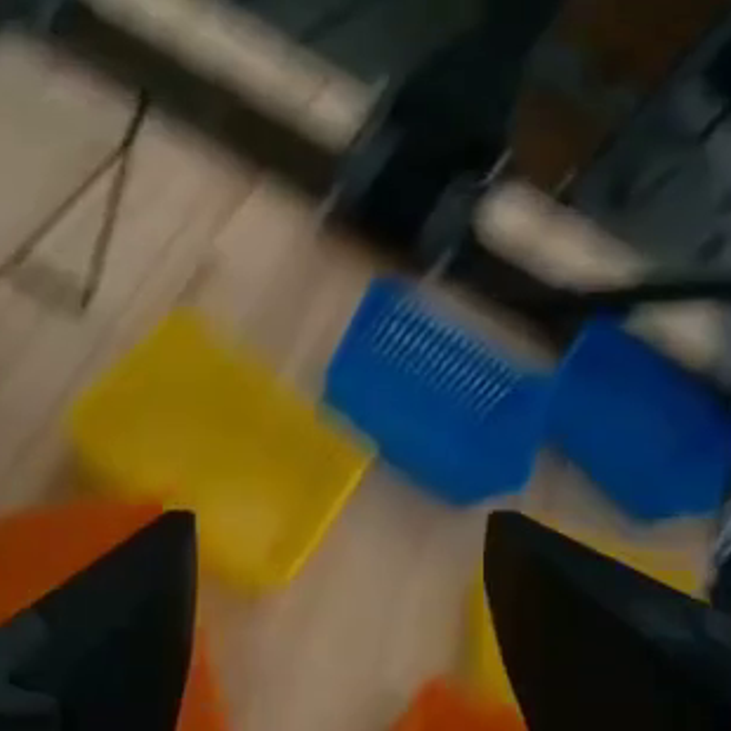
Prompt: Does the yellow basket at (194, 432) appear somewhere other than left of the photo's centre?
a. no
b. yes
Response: a.

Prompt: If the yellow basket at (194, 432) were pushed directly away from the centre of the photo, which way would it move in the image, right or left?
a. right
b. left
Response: b.

